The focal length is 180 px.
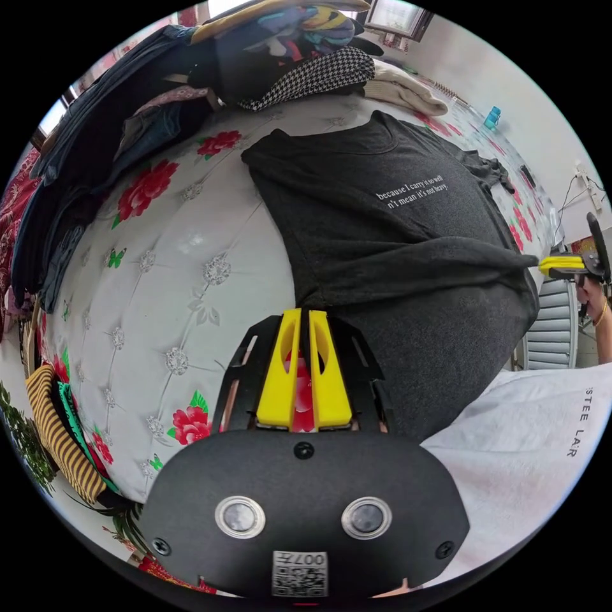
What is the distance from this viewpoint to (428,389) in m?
0.26

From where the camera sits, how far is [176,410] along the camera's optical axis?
0.796 feet

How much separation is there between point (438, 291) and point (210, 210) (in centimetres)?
44.5

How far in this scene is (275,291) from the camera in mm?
270

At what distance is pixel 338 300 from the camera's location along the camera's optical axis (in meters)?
0.26

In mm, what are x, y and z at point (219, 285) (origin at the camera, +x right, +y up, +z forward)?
(-143, 41, 267)

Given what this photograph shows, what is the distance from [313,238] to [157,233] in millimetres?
324

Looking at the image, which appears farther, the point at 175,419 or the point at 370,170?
the point at 370,170

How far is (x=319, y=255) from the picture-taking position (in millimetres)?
266

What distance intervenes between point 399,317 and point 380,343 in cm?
5.3

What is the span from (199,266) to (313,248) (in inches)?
7.67

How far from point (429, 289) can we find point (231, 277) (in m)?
0.34

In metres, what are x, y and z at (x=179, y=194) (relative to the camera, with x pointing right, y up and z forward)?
(-0.281, 0.253, 0.281)

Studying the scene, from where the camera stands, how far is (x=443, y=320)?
0.885 ft

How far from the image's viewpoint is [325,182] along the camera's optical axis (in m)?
0.28

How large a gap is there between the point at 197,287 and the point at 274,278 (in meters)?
0.13

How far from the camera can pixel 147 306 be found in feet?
0.84

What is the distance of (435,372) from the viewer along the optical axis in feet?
0.86

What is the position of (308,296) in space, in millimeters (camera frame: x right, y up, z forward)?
(-1, 22, 263)
